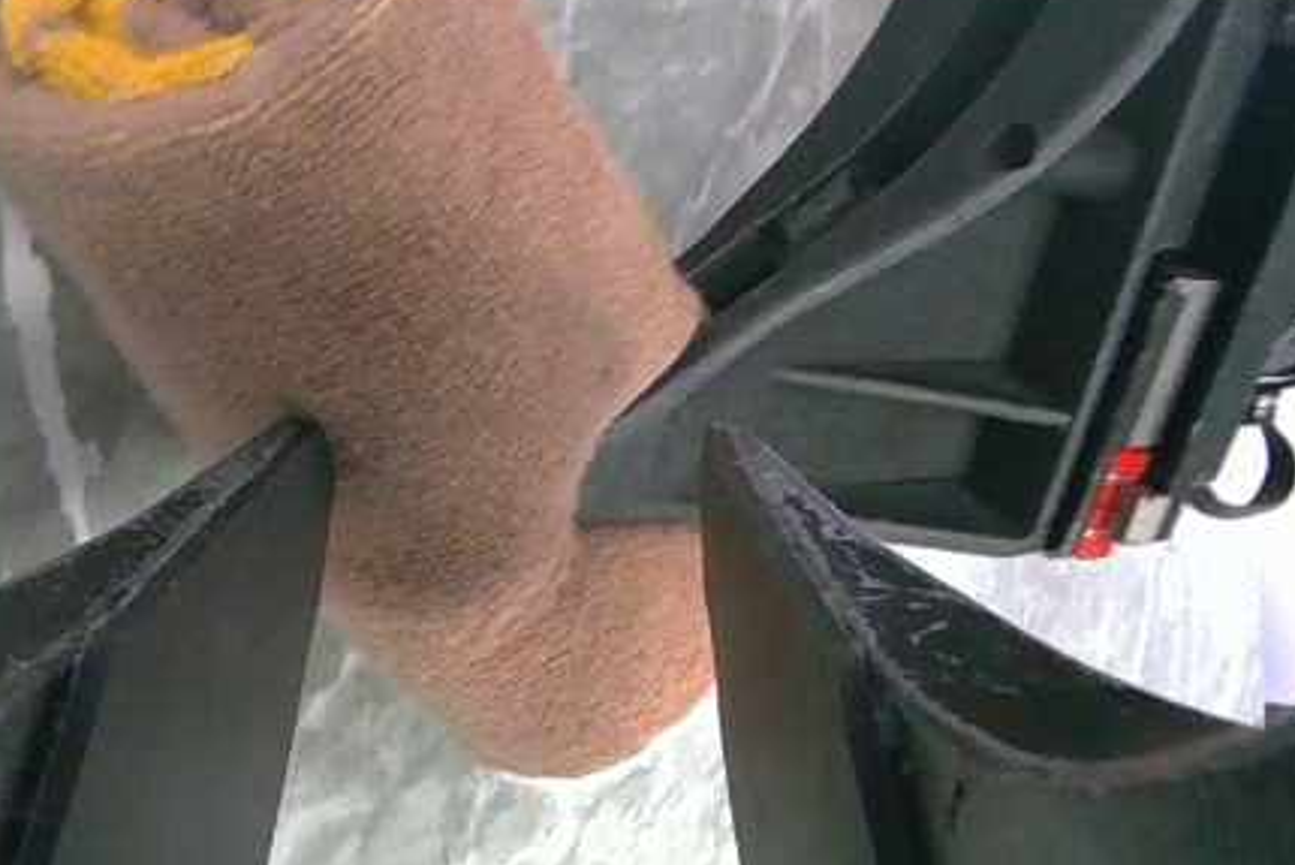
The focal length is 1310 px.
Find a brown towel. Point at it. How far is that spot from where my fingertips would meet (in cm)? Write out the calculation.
Where the fingertips would meet: at (509, 453), depth ≈ 14.9 cm
Brown towel: at (338, 215), depth ≈ 14.3 cm
Forward = object depth - fingertip depth = 14.3 - 14.9 = -0.6 cm
Right of the fingertips ≈ -1.8 cm
Down from the fingertips ≈ -2.7 cm
Straight-line distance = √(forward² + right² + down²) = √((-0.6)² + (-1.8)² + (-2.7)²) = 3.3 cm
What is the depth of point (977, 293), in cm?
19.8
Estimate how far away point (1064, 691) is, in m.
0.07
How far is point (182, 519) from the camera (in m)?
0.11
